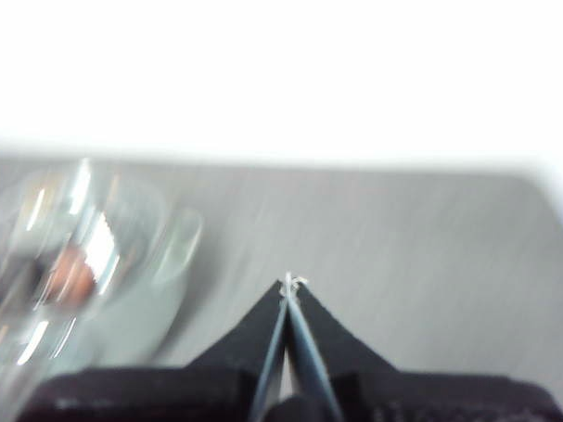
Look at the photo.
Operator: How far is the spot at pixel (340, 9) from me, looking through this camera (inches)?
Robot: 27.0 inches
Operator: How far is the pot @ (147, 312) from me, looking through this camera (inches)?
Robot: 18.6 inches
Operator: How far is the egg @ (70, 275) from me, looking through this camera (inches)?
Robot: 21.3 inches
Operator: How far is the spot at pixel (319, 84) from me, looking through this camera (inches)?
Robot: 30.6 inches
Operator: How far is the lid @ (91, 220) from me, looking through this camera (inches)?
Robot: 22.2 inches
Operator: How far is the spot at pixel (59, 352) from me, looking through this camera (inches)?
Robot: 16.7 inches
